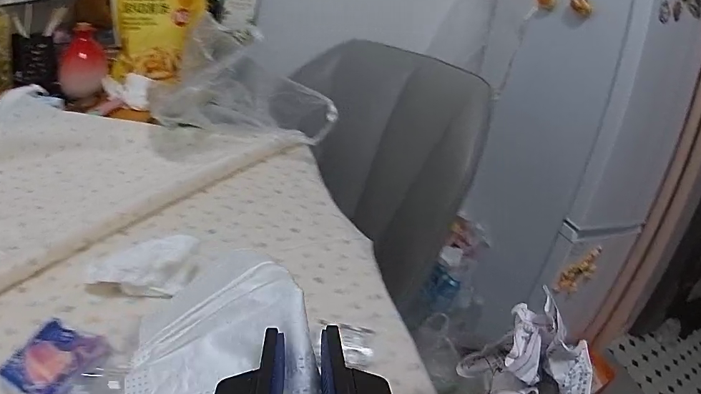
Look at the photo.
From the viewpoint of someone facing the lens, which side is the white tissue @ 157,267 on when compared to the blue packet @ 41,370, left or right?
Left.
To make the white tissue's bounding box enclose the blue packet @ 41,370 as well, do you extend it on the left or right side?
Left.
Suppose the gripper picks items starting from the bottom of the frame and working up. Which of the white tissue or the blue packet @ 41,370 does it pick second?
The white tissue.
